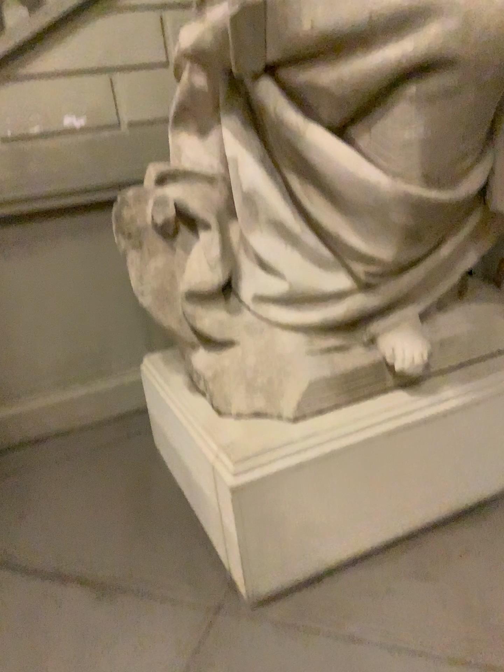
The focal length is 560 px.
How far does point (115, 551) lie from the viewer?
6.95ft

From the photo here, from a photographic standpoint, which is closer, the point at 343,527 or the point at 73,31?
the point at 343,527

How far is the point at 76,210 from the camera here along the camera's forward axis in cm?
301

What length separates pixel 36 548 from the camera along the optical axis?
86.6 inches

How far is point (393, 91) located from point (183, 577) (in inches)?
66.1

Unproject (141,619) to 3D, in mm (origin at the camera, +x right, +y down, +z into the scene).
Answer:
(-351, 935, 1796)

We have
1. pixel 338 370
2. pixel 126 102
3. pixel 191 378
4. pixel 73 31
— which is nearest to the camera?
pixel 338 370

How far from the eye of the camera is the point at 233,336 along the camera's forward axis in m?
1.97

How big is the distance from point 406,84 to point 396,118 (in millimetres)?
86

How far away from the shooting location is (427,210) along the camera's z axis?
5.32 feet

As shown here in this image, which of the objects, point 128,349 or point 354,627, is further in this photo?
point 128,349

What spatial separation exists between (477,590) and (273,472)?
738 millimetres

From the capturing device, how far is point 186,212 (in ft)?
6.78

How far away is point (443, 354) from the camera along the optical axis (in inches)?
81.1

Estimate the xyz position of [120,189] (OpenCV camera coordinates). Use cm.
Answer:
(-72, -77, 309)

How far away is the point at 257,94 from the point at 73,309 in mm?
1731

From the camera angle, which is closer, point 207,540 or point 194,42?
point 194,42

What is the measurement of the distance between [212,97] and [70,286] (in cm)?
142

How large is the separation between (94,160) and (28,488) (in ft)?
5.89

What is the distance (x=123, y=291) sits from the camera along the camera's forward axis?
10.2ft

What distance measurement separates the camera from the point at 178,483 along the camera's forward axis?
2.37 meters

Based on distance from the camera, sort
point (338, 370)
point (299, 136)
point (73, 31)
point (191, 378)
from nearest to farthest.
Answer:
1. point (299, 136)
2. point (338, 370)
3. point (191, 378)
4. point (73, 31)

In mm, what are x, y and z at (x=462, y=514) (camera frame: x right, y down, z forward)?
(772, 680, 2043)
